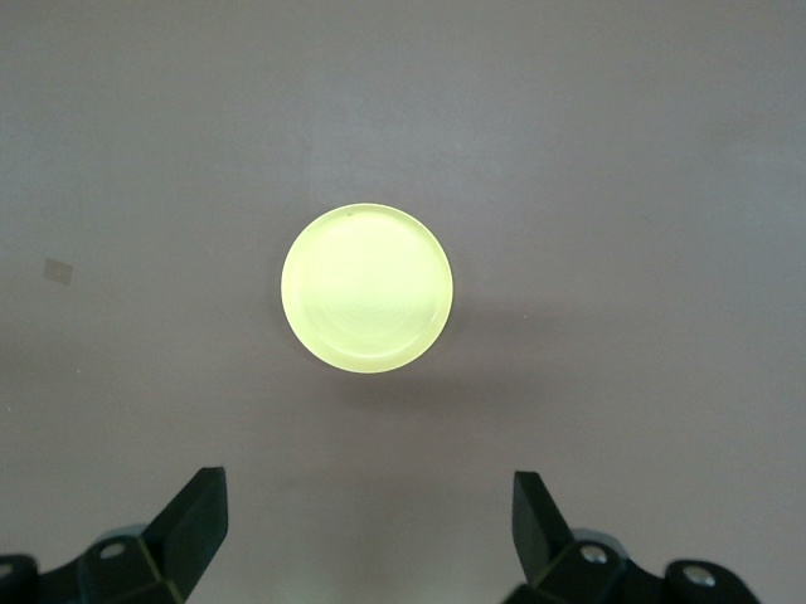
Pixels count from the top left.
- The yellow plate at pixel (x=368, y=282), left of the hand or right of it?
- Left, that's it.
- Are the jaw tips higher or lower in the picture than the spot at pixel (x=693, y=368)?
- In the picture, the jaw tips appear lower than the spot at pixel (x=693, y=368).
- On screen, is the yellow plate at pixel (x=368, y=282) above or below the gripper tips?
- In the photo, the yellow plate at pixel (x=368, y=282) is above the gripper tips.
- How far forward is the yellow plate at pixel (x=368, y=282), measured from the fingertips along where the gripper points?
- Roughly 38.4 centimetres.
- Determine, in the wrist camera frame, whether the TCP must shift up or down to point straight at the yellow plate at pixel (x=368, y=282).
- Needs to go up.
